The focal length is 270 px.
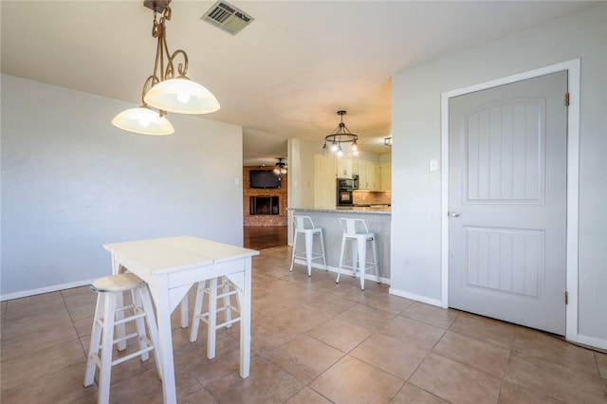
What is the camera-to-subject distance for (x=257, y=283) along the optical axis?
11.6 ft

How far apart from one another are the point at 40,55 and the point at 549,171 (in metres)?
4.57

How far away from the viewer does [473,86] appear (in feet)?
8.18

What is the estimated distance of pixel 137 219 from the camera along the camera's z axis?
388cm

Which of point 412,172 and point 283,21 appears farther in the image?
point 412,172

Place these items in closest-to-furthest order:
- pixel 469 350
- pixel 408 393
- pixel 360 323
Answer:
pixel 408 393, pixel 469 350, pixel 360 323

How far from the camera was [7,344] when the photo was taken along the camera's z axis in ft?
6.87

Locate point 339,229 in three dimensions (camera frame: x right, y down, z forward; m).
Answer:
(0.53, 0.40, 4.05)

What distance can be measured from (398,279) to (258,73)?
273cm

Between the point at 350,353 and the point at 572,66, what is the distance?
267cm

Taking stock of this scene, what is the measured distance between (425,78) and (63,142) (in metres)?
4.22

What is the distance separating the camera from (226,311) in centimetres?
231

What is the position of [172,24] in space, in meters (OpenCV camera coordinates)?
(-1.01, -1.37, 2.12)

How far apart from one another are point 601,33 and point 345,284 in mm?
3157

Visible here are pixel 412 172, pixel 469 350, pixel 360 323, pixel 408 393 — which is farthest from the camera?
pixel 412 172

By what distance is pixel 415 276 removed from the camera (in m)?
2.90

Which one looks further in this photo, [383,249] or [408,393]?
[383,249]

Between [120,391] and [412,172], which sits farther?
[412,172]

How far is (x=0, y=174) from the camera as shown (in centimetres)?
296

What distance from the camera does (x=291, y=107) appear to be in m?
4.11

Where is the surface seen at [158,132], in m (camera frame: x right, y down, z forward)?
(-1.10, -0.53, 2.08)

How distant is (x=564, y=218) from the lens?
82.1 inches

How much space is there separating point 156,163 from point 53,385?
3.02 metres
